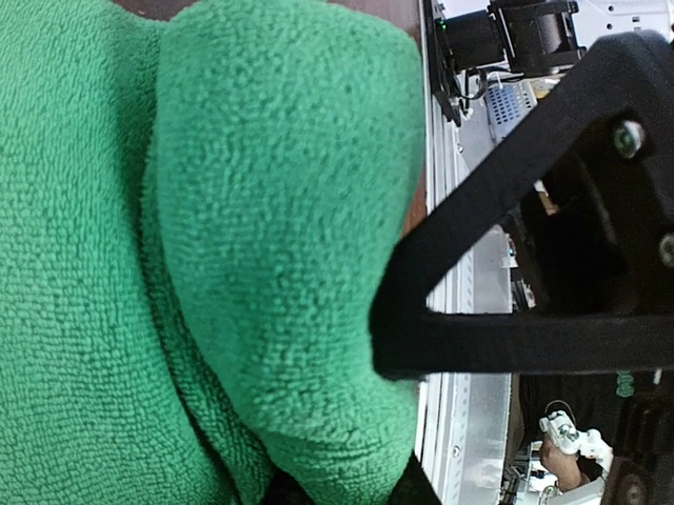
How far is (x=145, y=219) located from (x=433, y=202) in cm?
21.3

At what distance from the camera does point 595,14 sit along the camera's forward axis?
21.7 cm

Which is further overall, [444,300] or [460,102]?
[460,102]

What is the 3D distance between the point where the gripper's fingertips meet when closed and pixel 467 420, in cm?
24.3

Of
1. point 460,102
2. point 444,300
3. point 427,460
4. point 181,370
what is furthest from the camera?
point 460,102

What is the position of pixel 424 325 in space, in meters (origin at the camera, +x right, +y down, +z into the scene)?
(0.014, 0.011, 0.061)

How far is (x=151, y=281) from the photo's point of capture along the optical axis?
66mm

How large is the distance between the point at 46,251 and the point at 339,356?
5.5 cm

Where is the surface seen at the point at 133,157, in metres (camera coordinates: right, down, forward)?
(-0.045, -0.022, 0.063)

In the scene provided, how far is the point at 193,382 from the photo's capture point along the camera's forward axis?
0.223ft

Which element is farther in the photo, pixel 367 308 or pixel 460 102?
pixel 460 102

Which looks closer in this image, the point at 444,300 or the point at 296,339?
the point at 296,339

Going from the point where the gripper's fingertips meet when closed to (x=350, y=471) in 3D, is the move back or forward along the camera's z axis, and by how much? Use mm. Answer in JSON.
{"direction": "back", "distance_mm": 33}

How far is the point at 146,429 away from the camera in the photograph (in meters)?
0.062

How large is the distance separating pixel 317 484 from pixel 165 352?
0.137ft

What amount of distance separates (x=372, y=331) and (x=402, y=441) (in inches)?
0.99

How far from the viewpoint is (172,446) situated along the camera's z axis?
0.215 feet

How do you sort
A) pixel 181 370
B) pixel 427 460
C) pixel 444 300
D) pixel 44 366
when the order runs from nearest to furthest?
1. pixel 44 366
2. pixel 181 370
3. pixel 427 460
4. pixel 444 300

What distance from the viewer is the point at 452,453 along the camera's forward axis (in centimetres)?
24.4

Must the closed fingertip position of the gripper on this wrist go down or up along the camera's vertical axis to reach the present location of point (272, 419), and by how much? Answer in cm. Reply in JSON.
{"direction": "up", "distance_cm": 2.4}

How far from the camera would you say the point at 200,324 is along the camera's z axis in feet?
0.199

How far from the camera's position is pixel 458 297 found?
27.5 cm

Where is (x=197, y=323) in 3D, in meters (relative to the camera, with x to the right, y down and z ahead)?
(-0.027, 0.011, 0.061)

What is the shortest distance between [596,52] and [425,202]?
0.623ft

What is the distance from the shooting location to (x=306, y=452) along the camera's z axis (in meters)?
0.060

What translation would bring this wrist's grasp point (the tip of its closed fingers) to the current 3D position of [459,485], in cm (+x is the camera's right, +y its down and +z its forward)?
(10.4, 15.2, 17.9)

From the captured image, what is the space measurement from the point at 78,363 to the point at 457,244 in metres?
0.073
